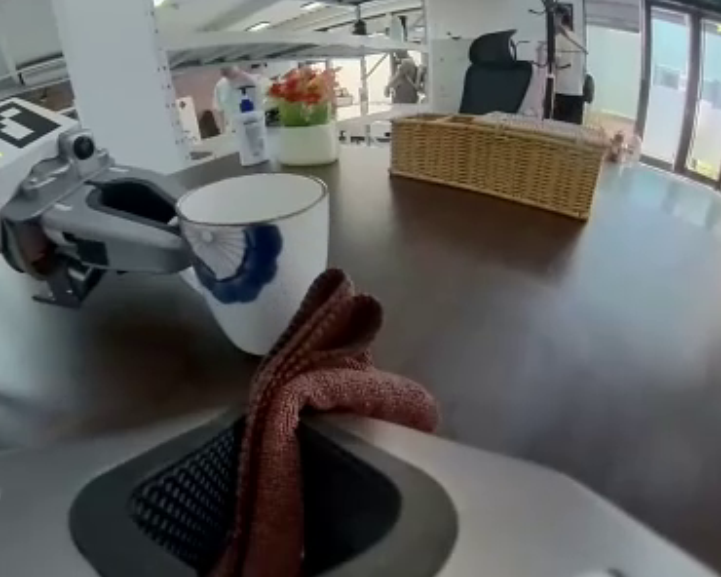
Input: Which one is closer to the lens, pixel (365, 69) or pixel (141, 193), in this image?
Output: Pixel (141, 193).
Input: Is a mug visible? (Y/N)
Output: Y.
